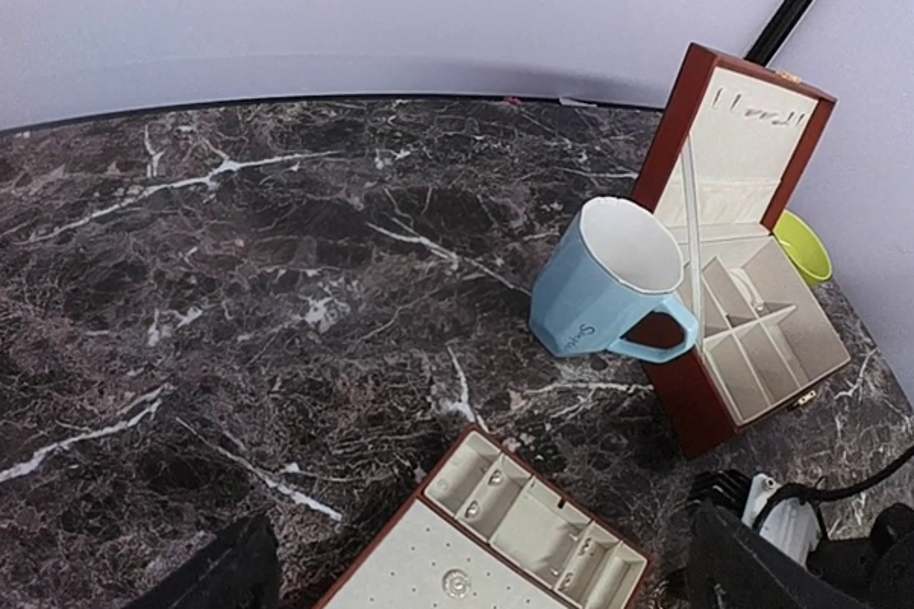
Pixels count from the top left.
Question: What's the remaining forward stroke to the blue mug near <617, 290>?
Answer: About 0.217 m along the axis.

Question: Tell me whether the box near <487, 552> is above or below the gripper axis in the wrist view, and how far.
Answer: 0.167 m down.

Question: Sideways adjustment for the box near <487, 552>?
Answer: That's 0.005 m right.

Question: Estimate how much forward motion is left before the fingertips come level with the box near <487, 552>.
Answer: It's 0.118 m.

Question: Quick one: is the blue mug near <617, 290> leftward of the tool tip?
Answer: no

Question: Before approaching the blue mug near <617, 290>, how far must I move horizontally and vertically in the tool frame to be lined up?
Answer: Go 0.085 m right and 0.048 m down.

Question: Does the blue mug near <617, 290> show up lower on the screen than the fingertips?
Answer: No.

